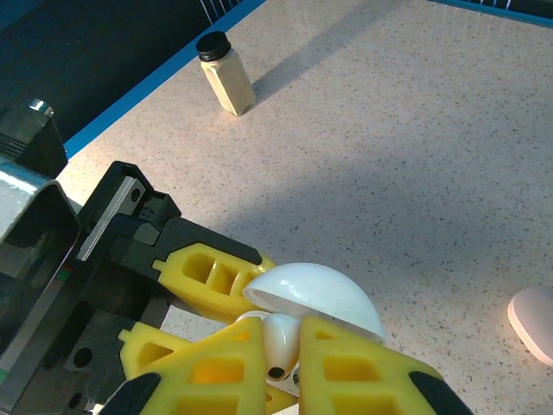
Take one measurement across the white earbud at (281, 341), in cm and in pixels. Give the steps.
Real size ≈ 1.7 cm
Edge pixels: (281, 314), (281, 379)
Apparent size = 379 - 314 = 65 px
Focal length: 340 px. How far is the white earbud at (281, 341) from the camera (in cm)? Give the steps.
Distance = focal length × real size / apparent size = 340 × 1.7 / 65 = 8.9 cm
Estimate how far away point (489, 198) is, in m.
0.333
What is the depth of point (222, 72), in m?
0.431
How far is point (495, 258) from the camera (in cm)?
30.5
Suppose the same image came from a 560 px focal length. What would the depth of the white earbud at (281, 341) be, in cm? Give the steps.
Distance = focal length × real size / apparent size = 560 × 1.7 / 65 = 14.6 cm
